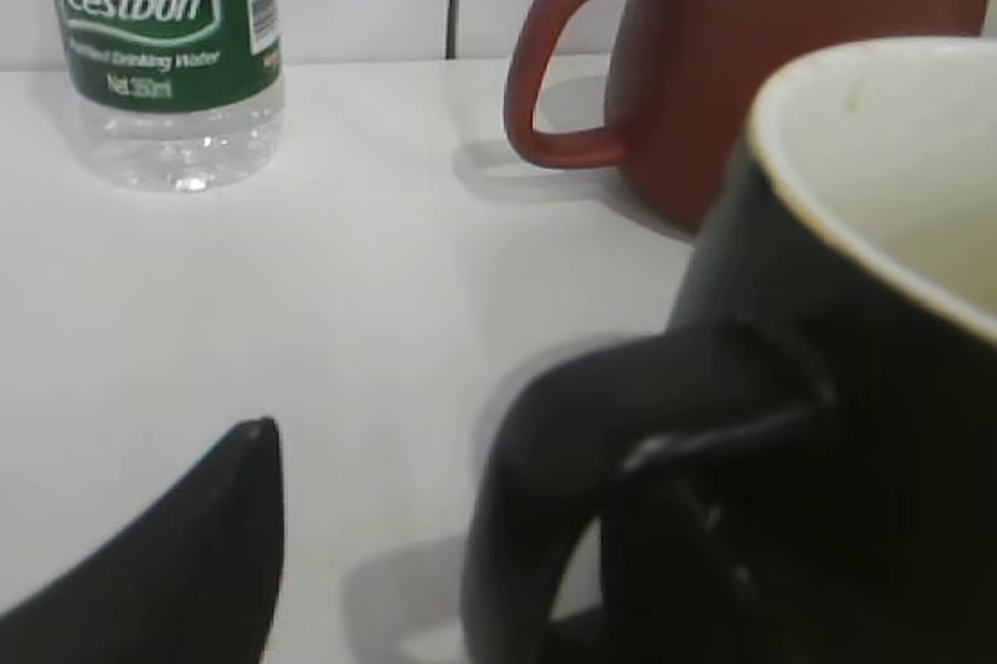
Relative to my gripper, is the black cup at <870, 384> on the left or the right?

Right, no doubt.

